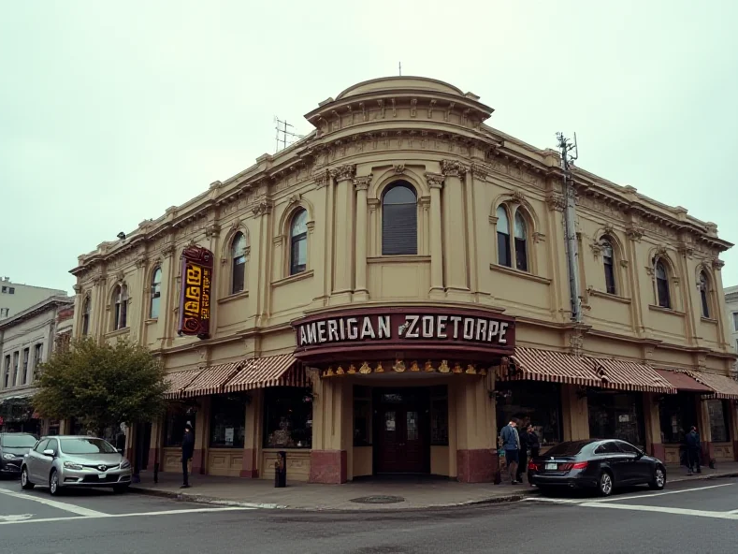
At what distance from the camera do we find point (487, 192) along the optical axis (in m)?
21.3

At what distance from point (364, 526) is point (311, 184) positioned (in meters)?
13.0

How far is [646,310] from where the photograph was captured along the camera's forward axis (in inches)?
1031

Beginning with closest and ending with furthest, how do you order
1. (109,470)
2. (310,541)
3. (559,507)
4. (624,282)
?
(310,541), (559,507), (109,470), (624,282)

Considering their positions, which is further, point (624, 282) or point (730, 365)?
point (730, 365)

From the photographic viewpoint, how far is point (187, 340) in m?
26.8

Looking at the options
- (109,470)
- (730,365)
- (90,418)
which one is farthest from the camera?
(730,365)

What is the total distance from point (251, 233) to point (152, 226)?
27.3 feet

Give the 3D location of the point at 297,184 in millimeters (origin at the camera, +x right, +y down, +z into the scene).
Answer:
(-2398, -3109, 22595)

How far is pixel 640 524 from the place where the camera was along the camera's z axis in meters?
10.6

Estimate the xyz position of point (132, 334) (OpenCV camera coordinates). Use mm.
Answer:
(-10769, 2616, 30492)

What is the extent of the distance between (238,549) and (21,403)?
36.5m

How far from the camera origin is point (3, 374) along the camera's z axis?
49.6 metres

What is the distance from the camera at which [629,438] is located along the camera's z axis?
24.5 meters

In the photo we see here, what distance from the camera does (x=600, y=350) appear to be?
78.1ft

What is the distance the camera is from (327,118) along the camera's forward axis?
21110 mm

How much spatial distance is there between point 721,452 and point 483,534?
22.8 m

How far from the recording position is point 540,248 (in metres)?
22.6

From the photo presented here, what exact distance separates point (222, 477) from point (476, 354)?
10161 millimetres

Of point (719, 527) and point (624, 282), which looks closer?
point (719, 527)

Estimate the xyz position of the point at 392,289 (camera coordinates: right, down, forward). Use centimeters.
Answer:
(67, 36, 1919)

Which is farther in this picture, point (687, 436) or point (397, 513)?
point (687, 436)

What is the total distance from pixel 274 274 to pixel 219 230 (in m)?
4.49
